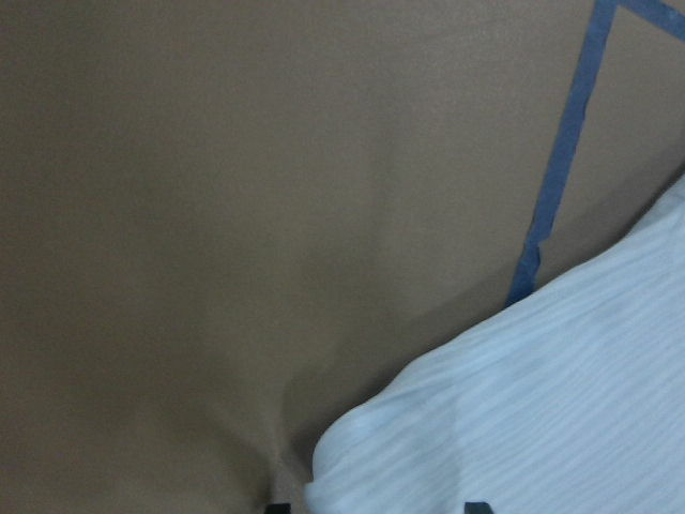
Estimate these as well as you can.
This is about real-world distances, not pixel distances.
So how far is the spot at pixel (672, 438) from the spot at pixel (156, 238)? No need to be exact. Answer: About 20 centimetres
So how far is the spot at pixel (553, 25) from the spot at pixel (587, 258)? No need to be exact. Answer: About 9 centimetres
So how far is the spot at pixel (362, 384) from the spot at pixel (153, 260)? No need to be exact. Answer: About 8 centimetres
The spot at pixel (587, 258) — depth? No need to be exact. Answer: About 19 centimetres
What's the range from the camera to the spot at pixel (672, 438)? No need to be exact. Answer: About 19 centimetres
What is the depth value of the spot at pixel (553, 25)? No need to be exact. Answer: About 18 centimetres
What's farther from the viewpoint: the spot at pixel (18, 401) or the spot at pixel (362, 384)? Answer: The spot at pixel (362, 384)
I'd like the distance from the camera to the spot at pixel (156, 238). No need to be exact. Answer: About 14 centimetres
